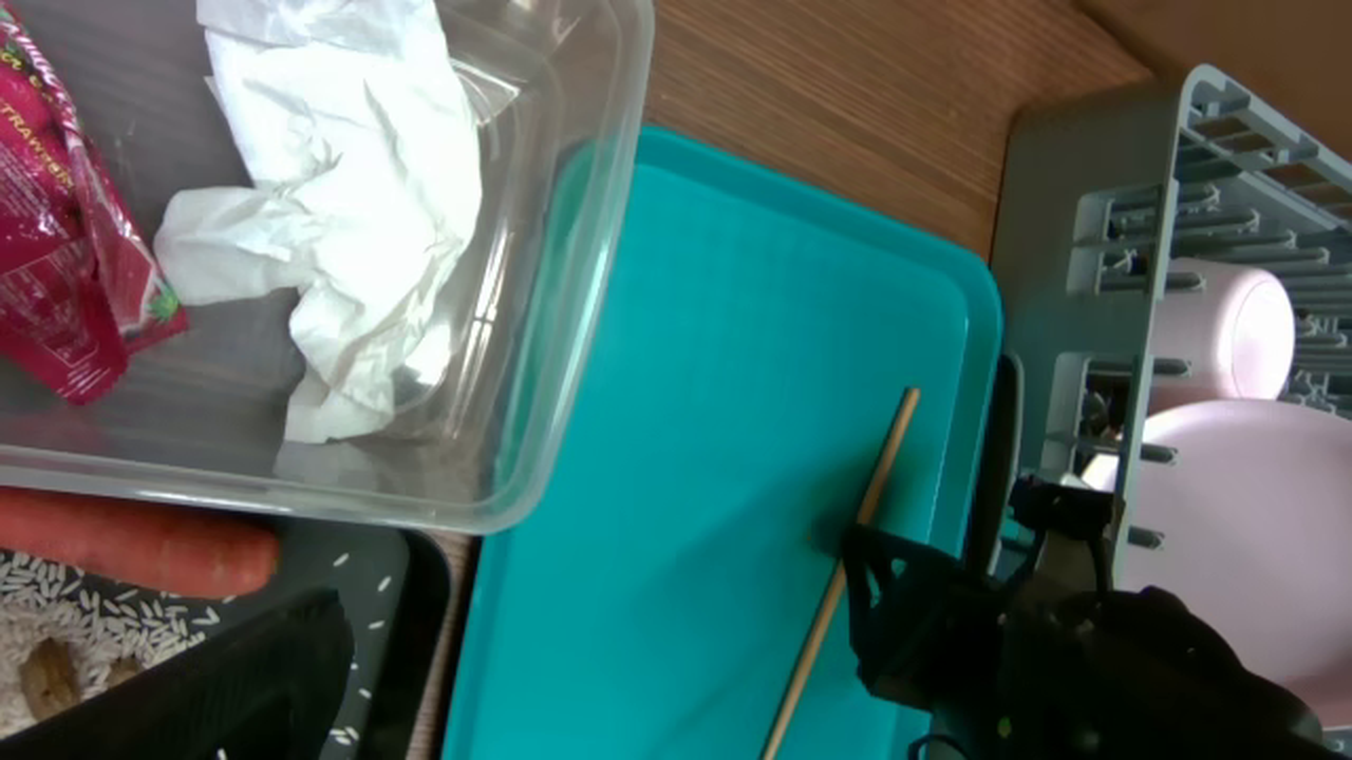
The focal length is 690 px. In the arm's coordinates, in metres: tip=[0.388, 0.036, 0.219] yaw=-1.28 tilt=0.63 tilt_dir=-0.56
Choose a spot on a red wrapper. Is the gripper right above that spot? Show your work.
Red wrapper: pixel (87, 296)
Spot straight below the gripper: (426, 434)
Gap right in the image ≈ -0.105 m
Gap up in the image ≈ 0.053 m
Image right, in the arm's axes = (cos(yaw), sin(yaw)) = (cos(-1.28), sin(-1.28)) = (0.287, -0.958)
Image up, in the arm's axes = (-sin(yaw), cos(yaw)) = (0.958, 0.287)
Move = gap right · image right + gap up · image up = -0.105 · (0.287, -0.958) + 0.053 · (0.958, 0.287) = (0.021, 0.116) m
New position = tip + move = (0.388, 0.036) + (0.021, 0.116) = (0.409, 0.152) m
Length of the move = √(0.021² + 0.116²) = 0.118 m
Lined up (within 0.02 m)? 0.118 ≥ 0.02, so no
